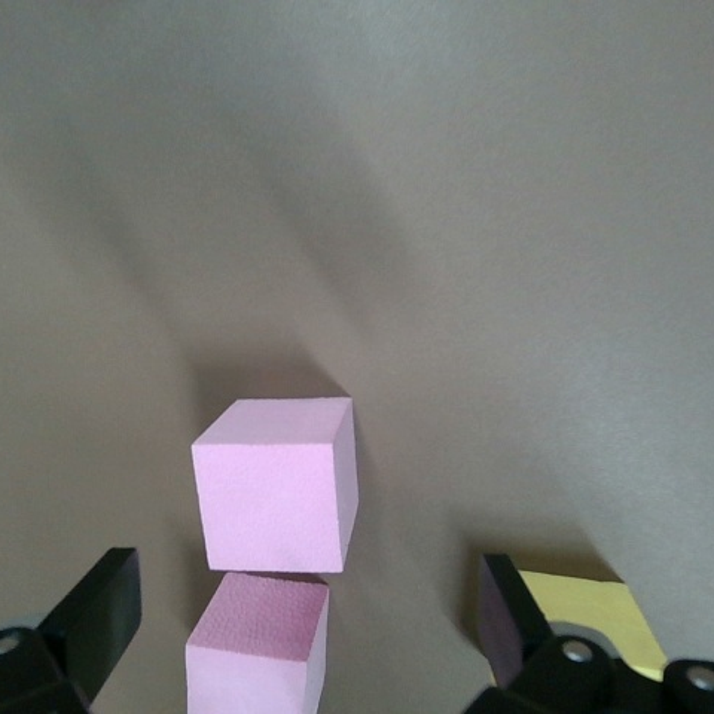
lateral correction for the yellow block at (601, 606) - Right
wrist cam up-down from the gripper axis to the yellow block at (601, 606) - 0.065 meters down
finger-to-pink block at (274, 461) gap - 0.078 meters
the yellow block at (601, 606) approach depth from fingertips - 0.108 meters
